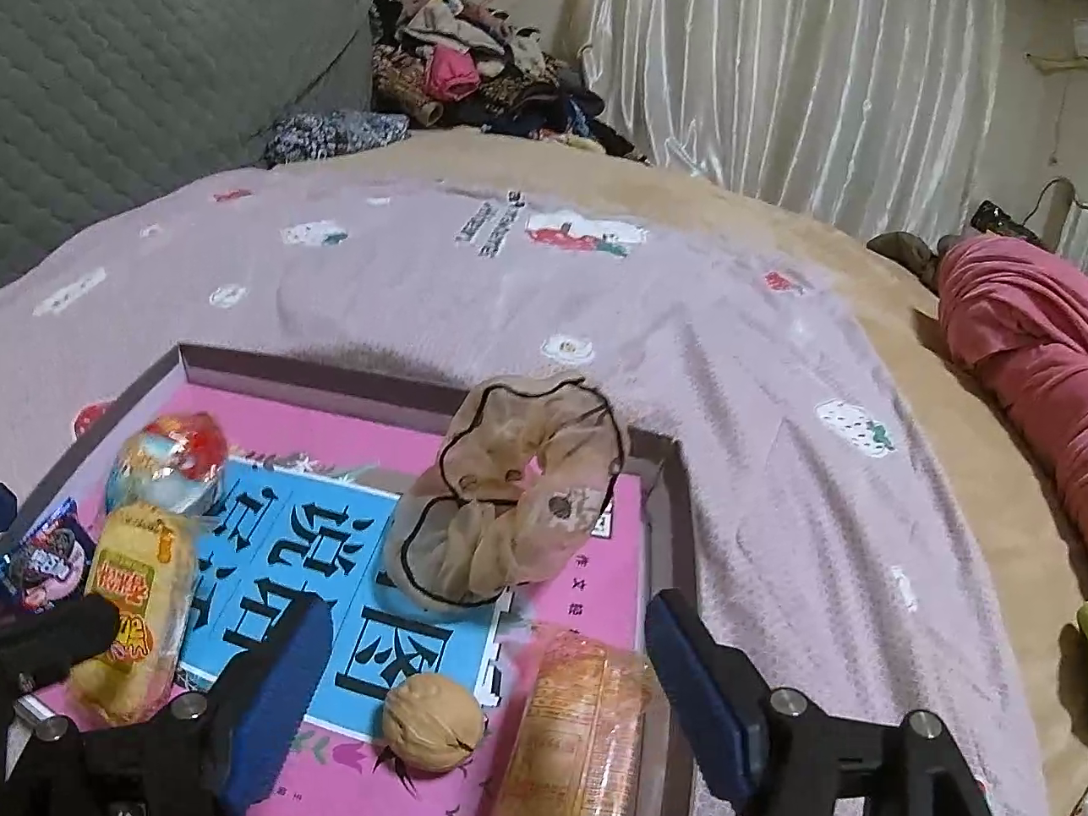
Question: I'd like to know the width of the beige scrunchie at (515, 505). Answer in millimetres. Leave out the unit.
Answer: 70

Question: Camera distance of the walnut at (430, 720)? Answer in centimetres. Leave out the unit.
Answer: 14.7

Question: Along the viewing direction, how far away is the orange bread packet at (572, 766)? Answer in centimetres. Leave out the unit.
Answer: 13.7

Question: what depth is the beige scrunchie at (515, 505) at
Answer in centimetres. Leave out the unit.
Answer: 19.8

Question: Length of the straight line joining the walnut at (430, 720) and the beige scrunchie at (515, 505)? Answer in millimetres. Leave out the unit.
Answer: 87

